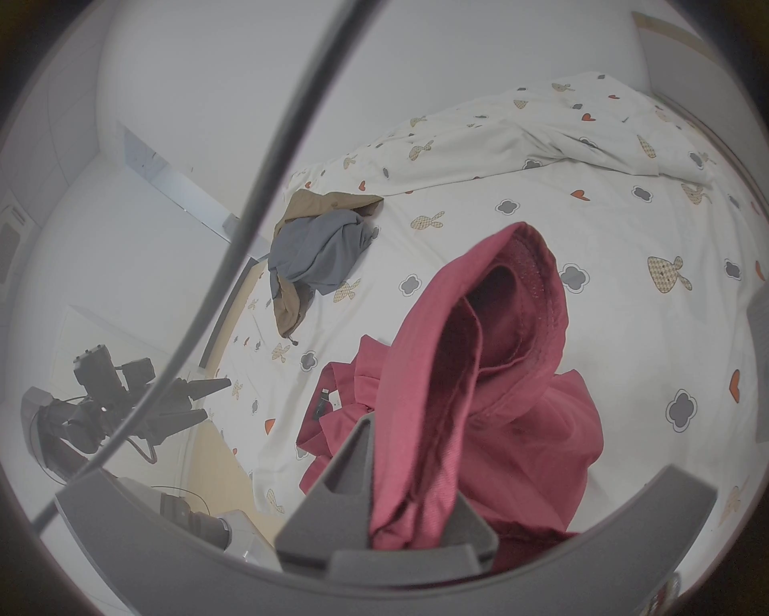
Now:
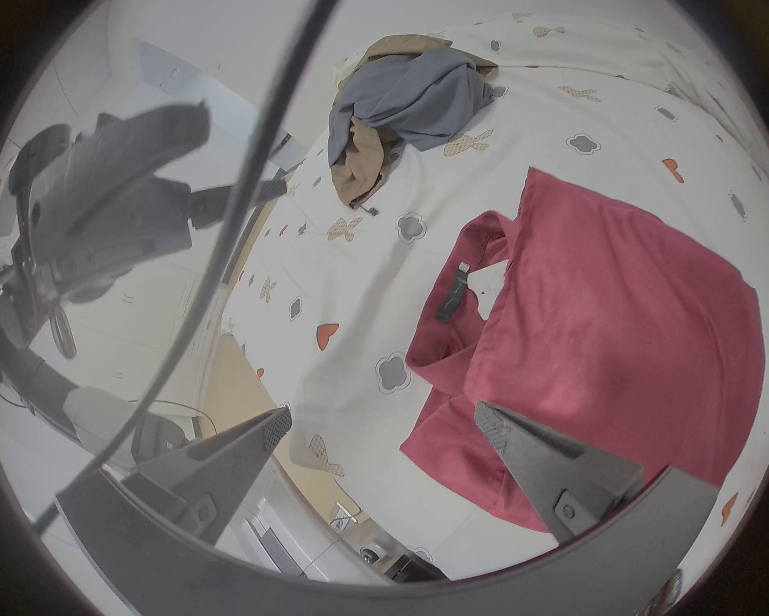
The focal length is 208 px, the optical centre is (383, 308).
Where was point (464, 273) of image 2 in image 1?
[326, 394]
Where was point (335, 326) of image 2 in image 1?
[274, 421]
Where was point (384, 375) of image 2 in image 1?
[297, 449]
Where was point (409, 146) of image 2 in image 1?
[316, 290]
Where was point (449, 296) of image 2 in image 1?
[318, 407]
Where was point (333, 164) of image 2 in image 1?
[274, 297]
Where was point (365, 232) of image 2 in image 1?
[290, 358]
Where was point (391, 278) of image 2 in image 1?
[299, 393]
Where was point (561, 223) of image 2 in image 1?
[355, 371]
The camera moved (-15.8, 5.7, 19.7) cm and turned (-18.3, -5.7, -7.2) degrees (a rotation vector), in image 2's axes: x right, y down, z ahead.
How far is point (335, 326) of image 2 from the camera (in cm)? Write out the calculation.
Same point in image 1: (274, 421)
Lens distortion: too large to triangulate
Estimated depth ~ 28.8 cm
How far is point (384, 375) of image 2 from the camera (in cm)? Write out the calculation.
Same point in image 1: (297, 449)
Lens distortion: too large to triangulate
Estimated depth ~ 22.9 cm
